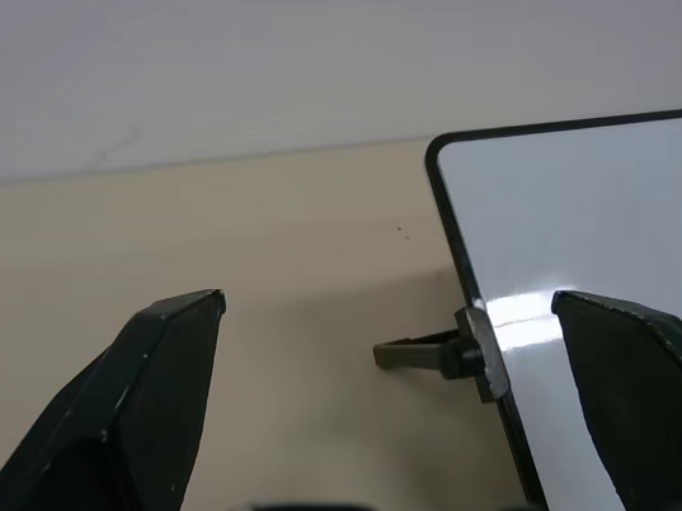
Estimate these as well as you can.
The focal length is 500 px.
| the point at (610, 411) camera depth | 3 inches. |
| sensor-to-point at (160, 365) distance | 3 inches. |
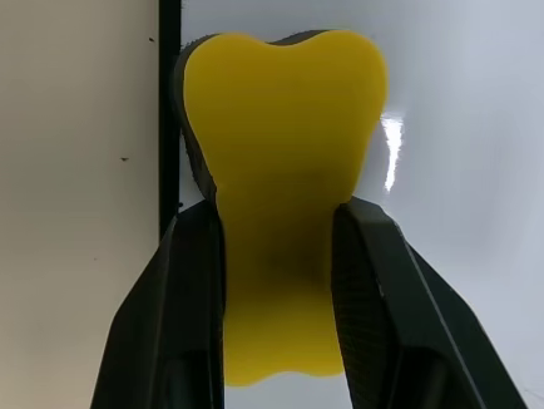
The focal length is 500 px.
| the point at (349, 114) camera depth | 3 inches. |
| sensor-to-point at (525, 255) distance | 5 inches. |
